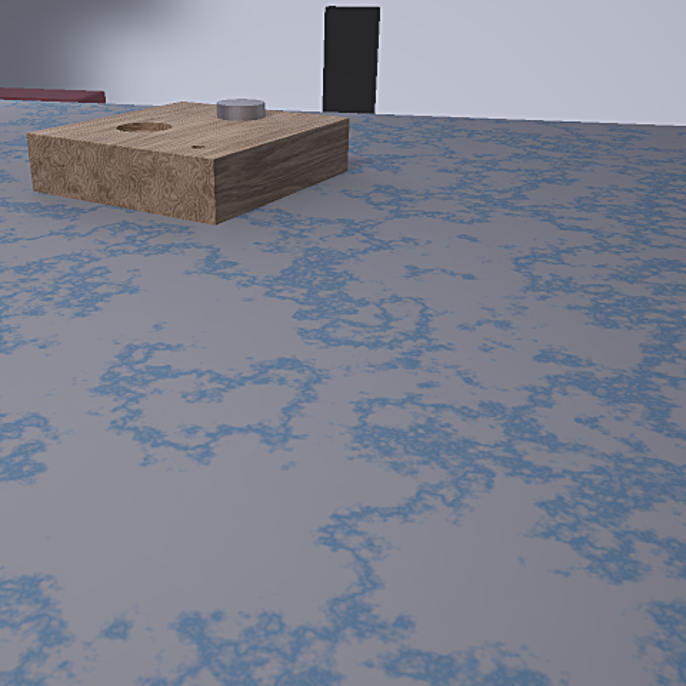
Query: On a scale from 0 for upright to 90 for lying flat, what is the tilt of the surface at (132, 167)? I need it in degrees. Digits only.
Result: 0
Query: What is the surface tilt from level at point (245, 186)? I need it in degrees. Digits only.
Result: 90
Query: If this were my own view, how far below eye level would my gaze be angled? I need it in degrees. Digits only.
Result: 25
